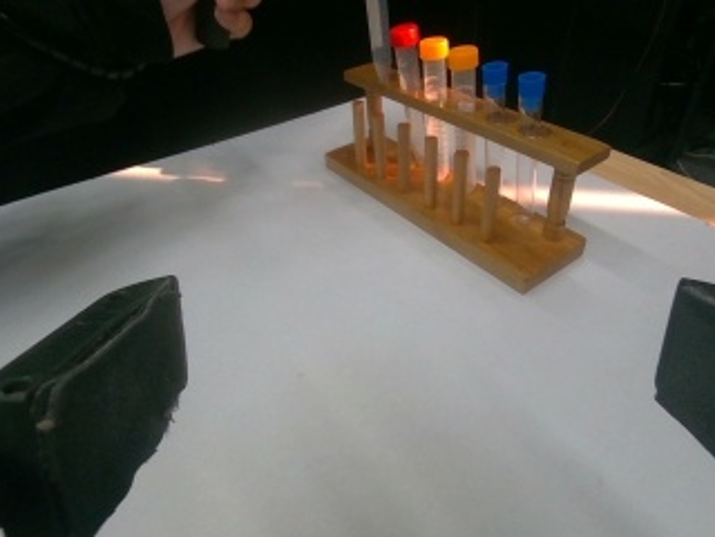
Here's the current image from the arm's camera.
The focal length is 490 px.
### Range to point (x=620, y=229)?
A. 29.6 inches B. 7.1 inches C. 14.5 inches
C.

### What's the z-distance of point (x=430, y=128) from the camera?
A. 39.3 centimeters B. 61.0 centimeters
A.

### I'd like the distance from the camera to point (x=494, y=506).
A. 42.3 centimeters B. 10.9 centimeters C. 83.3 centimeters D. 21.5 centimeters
D.

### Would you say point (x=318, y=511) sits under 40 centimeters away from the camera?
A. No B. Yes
B.

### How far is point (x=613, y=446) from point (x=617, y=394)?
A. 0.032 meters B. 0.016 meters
A.

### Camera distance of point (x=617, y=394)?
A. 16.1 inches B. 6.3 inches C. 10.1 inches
C.

